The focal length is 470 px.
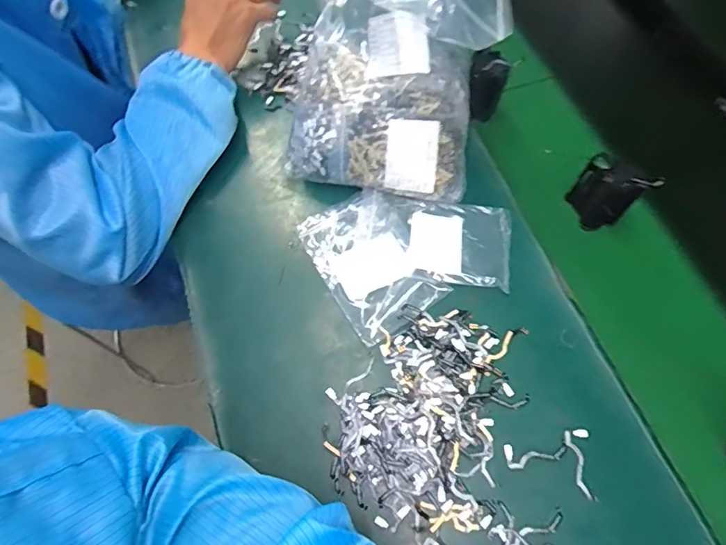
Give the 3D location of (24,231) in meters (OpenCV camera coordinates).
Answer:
(-0.287, -0.035, 0.400)

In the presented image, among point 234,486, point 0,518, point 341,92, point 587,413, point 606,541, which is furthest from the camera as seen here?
point 341,92

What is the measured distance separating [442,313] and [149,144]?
1.063 ft

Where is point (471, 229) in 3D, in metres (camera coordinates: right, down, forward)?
(0.108, -0.043, 0.467)

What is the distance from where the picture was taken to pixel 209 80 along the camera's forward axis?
1.578 feet

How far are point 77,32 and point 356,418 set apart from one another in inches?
19.88

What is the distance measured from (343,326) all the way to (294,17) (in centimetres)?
42.7

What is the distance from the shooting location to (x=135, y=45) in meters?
0.59

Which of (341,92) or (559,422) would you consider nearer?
(559,422)

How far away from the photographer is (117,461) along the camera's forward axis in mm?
305

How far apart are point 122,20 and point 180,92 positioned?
26.4cm

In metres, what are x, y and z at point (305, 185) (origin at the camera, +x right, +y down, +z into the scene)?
(-0.061, -0.093, 0.504)

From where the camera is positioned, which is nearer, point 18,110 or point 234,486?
point 234,486

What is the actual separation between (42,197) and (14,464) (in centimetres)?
23.2

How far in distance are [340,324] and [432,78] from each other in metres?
0.26

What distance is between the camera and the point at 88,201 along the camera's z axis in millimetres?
422

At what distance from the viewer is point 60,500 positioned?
26.6 cm

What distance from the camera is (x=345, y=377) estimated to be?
0.42 meters

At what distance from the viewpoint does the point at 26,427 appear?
12.02 inches

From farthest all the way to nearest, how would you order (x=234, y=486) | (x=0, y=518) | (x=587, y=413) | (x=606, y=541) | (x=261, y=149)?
1. (x=261, y=149)
2. (x=587, y=413)
3. (x=606, y=541)
4. (x=234, y=486)
5. (x=0, y=518)

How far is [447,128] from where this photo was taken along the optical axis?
0.45 metres

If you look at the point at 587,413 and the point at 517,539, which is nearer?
the point at 517,539

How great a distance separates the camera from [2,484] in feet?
0.82
